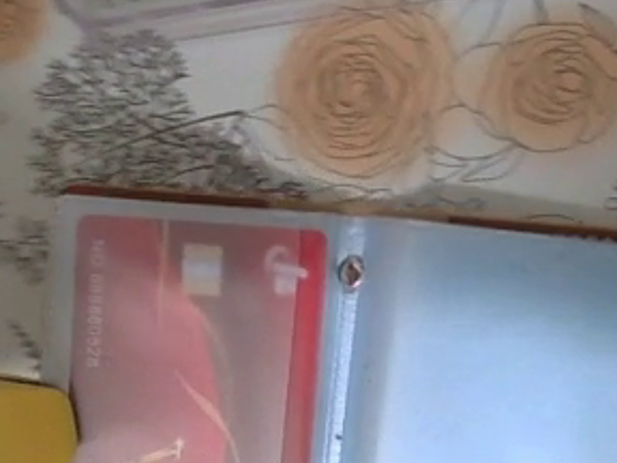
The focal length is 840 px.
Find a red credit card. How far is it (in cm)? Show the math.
Pixel: (196, 314)
Edge pixels: (77, 407), (312, 421)
Span in the image = √((312 - 77)² + (421 - 407)²) = 235 px
Physical span ≈ 5.1 cm
Distance = focal length · physical span / span in the image = 840 · 5.1 / 235 = 18.2 cm
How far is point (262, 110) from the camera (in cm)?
19.5
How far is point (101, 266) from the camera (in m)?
0.18
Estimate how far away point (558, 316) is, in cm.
16.4
